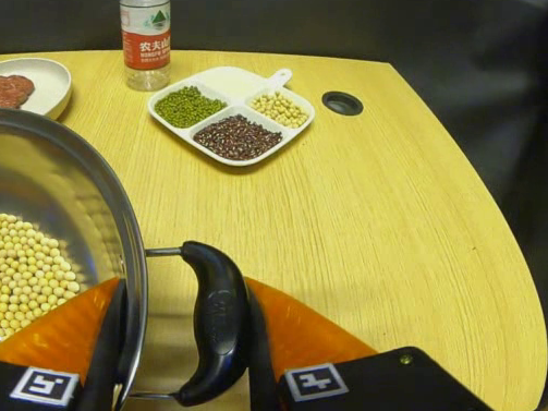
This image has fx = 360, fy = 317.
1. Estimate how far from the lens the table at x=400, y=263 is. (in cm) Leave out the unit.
29.1
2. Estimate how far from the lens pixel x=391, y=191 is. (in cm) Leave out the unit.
34.7
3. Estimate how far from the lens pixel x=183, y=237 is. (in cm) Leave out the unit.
27.4
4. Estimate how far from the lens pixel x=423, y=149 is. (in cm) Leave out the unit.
40.3
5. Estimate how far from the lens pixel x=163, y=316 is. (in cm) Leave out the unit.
22.6
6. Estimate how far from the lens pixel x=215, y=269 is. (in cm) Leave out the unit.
13.3
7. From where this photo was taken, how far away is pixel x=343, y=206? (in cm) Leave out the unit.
32.3
